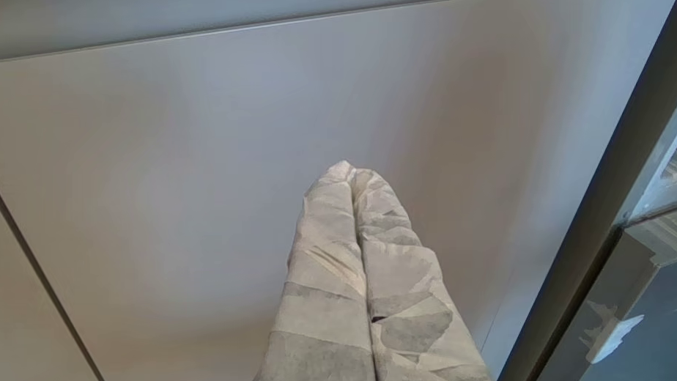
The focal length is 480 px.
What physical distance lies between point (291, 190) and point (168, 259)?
0.353ft

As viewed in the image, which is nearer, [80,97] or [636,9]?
[80,97]

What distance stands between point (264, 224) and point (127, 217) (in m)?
0.100

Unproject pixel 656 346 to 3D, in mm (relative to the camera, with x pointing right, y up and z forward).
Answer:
(452, -222, 693)

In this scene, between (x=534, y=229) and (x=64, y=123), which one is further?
(x=534, y=229)

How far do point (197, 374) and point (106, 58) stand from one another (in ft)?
1.099

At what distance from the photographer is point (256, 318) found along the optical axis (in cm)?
43.9

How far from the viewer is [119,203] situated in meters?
0.304

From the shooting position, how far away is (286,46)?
27.8cm

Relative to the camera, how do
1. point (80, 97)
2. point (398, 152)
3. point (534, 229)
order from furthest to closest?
1. point (534, 229)
2. point (398, 152)
3. point (80, 97)

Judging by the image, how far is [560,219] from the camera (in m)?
0.544

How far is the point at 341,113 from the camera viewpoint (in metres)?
0.323

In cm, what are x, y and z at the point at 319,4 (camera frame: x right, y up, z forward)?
(-1.1, 10.5, 27.4)

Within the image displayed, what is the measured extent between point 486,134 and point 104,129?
283 millimetres

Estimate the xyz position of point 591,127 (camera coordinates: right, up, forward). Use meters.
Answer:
(0.228, 0.056, 0.446)

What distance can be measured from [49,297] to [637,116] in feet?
1.860

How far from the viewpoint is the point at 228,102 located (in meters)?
0.287

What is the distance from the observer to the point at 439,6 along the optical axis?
29.9cm

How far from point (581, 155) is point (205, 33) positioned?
37.5 cm

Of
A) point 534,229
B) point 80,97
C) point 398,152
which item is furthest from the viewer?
point 534,229

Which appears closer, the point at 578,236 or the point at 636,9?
the point at 636,9

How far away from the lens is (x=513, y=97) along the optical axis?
0.377 meters

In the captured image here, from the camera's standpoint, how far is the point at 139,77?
0.256 meters
